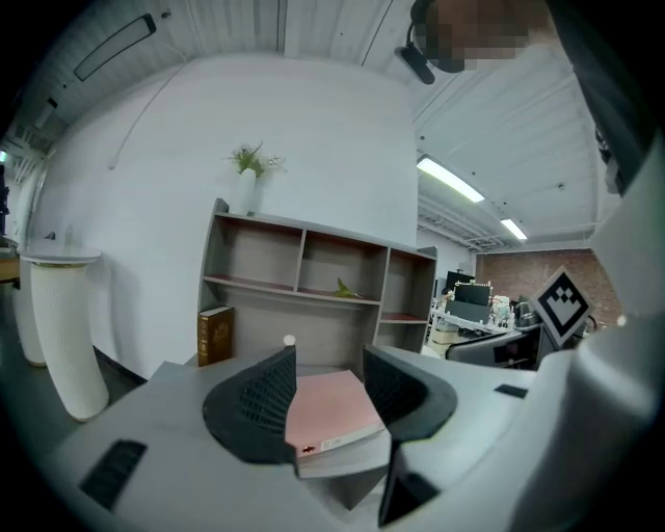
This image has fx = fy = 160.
Pixel x=251, y=333 is at a depth of 568 millimetres.
Measured from the camera, pixel x=341, y=311 is 646 millimetres away.
The distance separating pixel x=251, y=333 and pixel x=341, y=311 is roughly 379 millimetres.
Measured from the camera, pixel x=304, y=411 is 308 millimetres away.
Pixel x=424, y=284 appears at a camera distance of 642 millimetres.
The distance between the camera and pixel x=472, y=229 comes out to 2946 millimetres.
The distance from the camera to pixel x=340, y=134 is 655 millimetres.
